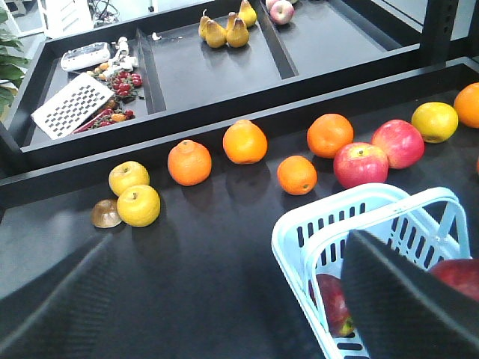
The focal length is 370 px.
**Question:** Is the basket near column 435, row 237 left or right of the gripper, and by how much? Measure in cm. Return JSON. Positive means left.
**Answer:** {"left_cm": -24.6}

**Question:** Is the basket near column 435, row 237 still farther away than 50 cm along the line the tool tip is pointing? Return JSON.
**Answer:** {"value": false}

